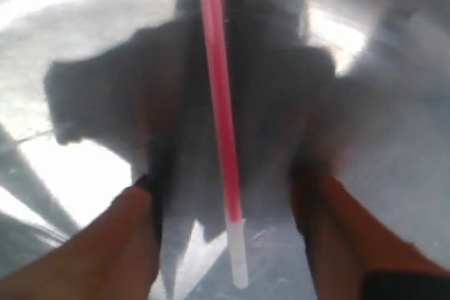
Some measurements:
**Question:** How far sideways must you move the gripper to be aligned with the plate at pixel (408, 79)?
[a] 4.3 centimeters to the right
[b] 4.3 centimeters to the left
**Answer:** [a] 4.3 centimeters to the right

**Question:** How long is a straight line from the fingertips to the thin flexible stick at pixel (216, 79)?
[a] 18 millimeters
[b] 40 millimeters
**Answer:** [b] 40 millimeters

